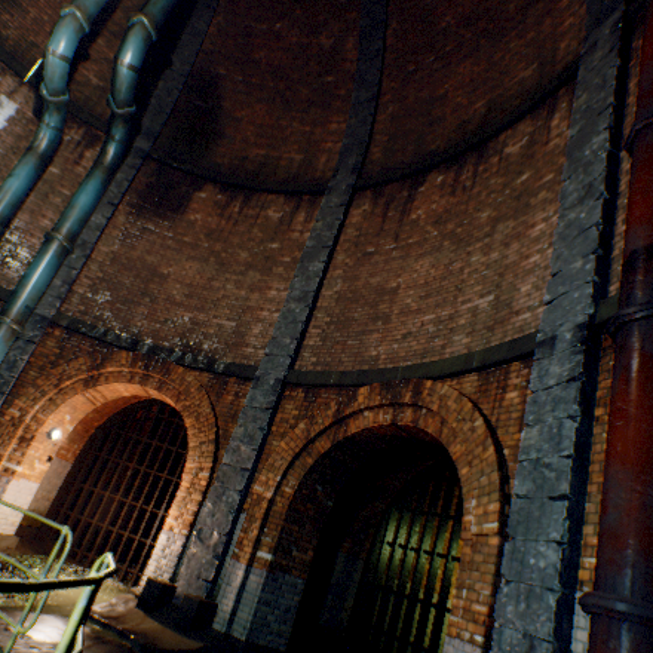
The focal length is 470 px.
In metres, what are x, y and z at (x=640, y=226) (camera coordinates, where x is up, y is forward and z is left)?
(0.78, 4.16, -2.52)

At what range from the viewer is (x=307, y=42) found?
1331 cm

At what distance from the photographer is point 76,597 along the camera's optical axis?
820 centimetres

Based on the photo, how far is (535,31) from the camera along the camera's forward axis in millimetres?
9686

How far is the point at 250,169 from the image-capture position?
41.5 ft

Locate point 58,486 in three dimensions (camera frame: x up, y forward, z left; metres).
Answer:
(-4.02, 11.11, 6.74)

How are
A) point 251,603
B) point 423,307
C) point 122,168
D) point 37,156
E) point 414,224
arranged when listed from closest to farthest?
point 251,603 → point 423,307 → point 414,224 → point 37,156 → point 122,168

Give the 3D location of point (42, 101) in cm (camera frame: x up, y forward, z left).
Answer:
(527, 1145, 677)

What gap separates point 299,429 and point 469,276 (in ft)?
12.3

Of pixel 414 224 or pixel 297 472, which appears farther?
pixel 414 224

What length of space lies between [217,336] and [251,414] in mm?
2306

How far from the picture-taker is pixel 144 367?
982 cm

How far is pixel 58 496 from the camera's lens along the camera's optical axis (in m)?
11.1

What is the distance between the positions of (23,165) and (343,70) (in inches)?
316

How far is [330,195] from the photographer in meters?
11.4

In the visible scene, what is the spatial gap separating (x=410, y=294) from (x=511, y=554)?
16.4 ft

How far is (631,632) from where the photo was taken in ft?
8.66

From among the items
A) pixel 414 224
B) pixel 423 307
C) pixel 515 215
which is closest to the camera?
pixel 515 215

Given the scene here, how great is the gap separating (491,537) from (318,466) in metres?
3.60

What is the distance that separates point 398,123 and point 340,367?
20.8 ft

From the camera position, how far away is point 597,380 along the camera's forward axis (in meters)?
4.73

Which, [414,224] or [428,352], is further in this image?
[414,224]
